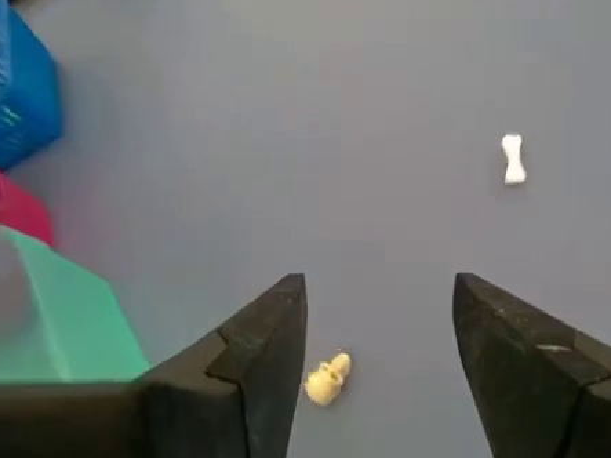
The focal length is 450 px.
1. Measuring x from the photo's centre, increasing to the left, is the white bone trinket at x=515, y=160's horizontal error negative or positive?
Negative.
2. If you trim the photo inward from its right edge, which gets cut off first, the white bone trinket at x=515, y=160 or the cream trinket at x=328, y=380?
The white bone trinket.
